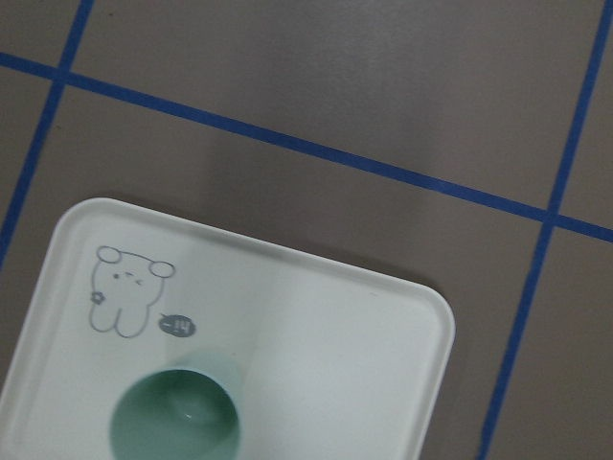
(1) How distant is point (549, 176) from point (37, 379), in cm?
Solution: 42 cm
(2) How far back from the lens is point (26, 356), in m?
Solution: 0.32 m
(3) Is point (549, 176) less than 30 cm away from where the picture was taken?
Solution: no
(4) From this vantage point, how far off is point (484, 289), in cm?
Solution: 35 cm
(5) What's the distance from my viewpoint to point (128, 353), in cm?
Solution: 33 cm
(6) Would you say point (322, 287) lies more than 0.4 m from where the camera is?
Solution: no
